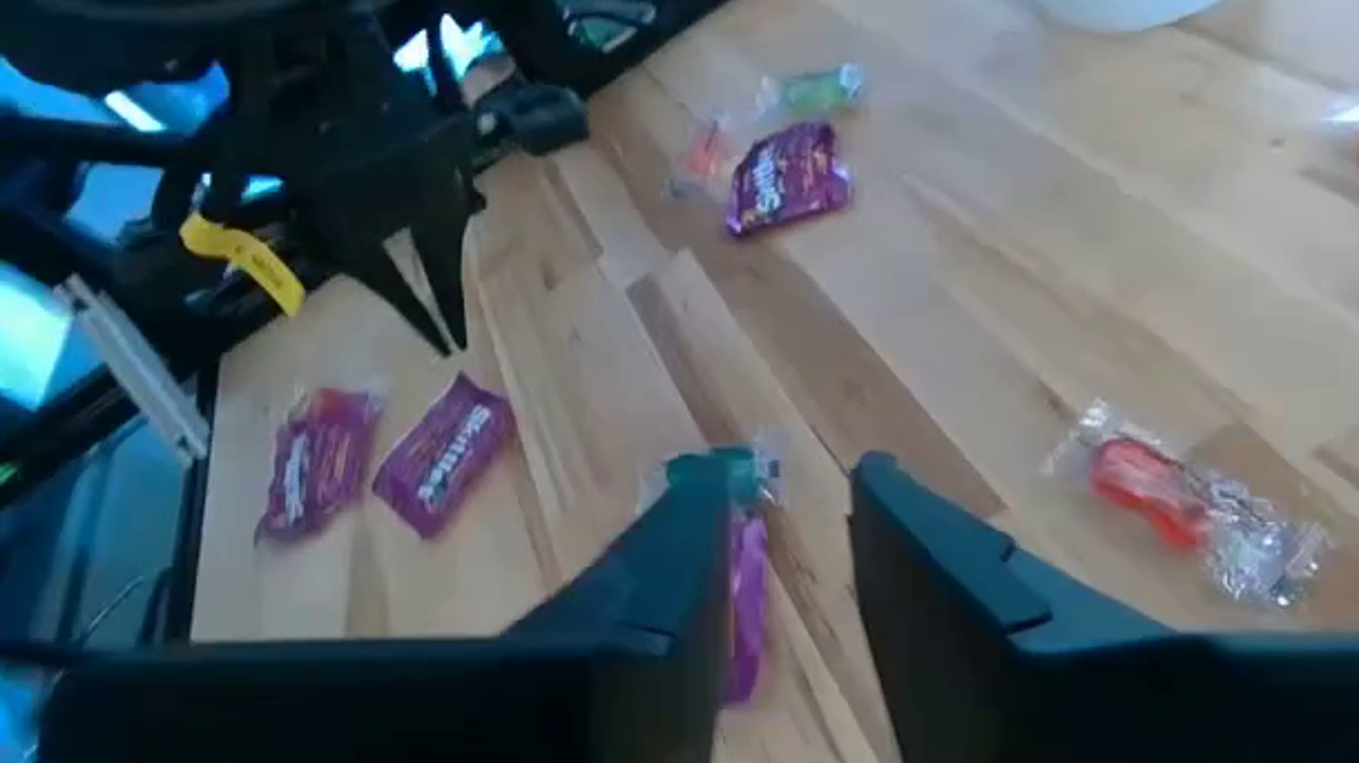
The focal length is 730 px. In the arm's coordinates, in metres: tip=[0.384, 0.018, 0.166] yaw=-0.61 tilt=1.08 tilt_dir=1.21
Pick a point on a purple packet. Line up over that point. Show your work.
Purple packet: at (442, 451)
Going straight down, the gripper lands at: (981, 722)
Gap right in the picture ≈ -0.256 m
Gap up in the picture ≈ 0.157 m
Picture right, in the arm's axes = (cos(yaw), sin(yaw)) = (cos(-0.61), sin(-0.61)) = (0.820, -0.573)
Picture up, in the arm's axes = (-sin(yaw), cos(yaw)) = (0.573, 0.820)
Move = gap right × picture right + gap up × picture up = -0.256 × (0.820, -0.573) + 0.157 × (0.573, 0.820) = (-0.120, 0.275) m
Goal = tip + move = (0.384, 0.018) + (-0.120, 0.275) = (0.264, 0.293) m
Length of the move = √((-0.120)² + 0.275²) = 0.300 m
Lined up already (within 0.02 m)? 0.300 ≥ 0.02, so no
